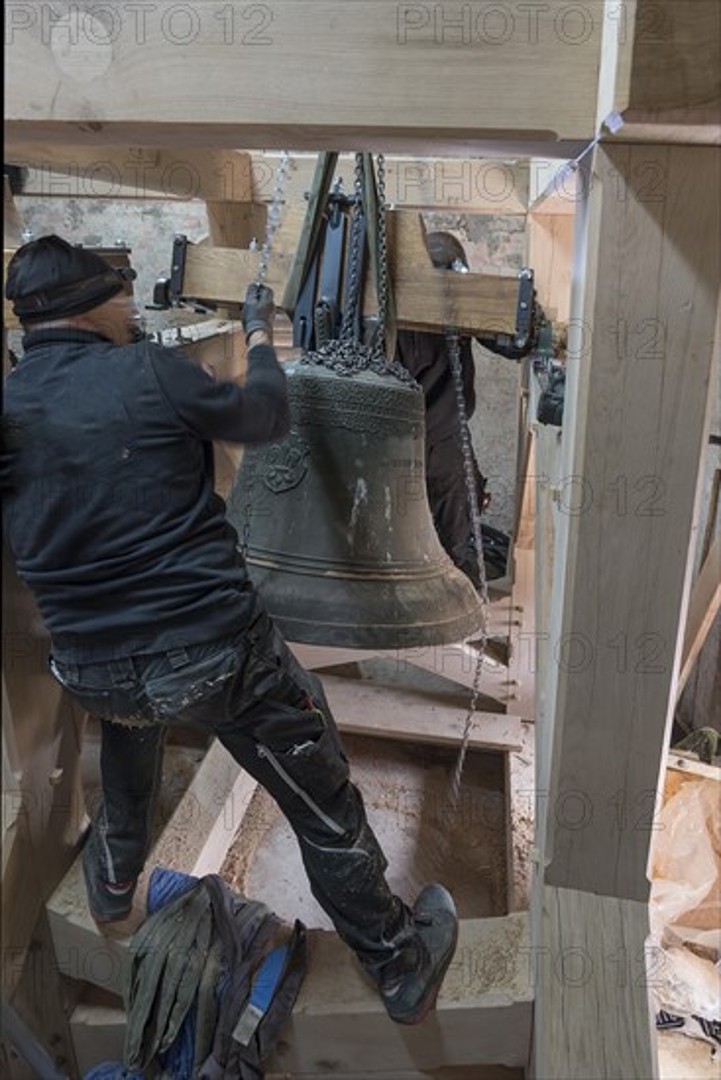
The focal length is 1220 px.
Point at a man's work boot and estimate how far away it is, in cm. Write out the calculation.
Position in the image: (421, 957)
Edges: (399, 1022), (443, 886)
Size in pixels = sqrt((443 - 399)^2 + (1022 - 886)^2) = 143 px
Physical size ≈ 29.2 cm
Depth = focal length * physical size / size in pixels = 1220 * 29.2 / 143 = 249.1 cm
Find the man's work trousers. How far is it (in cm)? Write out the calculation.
Position in the image: (260, 743)
Edges: (52, 664), (405, 908)
Size in pixels = sqrt((405 - 52)^2 + (908 - 664)^2) = 429 px
Physical size ≈ 87.8 cm
Depth = focal length * physical size / size in pixels = 1220 * 87.8 / 429 = 249.7 cm
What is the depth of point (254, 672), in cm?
241.4
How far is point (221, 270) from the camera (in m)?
2.789
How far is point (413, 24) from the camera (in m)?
1.925
